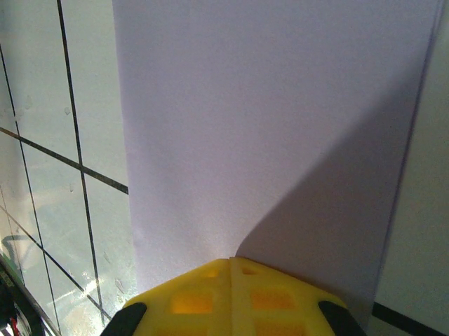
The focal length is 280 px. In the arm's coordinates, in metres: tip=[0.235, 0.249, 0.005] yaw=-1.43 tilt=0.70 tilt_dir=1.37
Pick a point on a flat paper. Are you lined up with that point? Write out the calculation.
Flat paper: pixel (267, 126)
Where the gripper would land if lowered vertically: (232, 271)
Gap right in the image ≈ 0.014 m
Gap up in the image ≈ 0.050 m
Image right, in the arm's axes = (cos(yaw), sin(yaw)) = (cos(-1.43), sin(-1.43)) = (0.140, -0.990)
Image up, in the arm's axes = (-sin(yaw), cos(yaw)) = (0.990, 0.140)
Move = gap right * image right + gap up * image up = 0.014 * (0.140, -0.990) + 0.050 * (0.990, 0.140) = (0.051, -0.007) m
Goal = tip + move = (0.235, 0.249) + (0.051, -0.007) = (0.286, 0.242) m
Distance to move = sqrt(0.051^2 + (-0.007)^2) = 0.051 m
Lined up (within 0.02 m)? 0.051 >= 0.02, so no
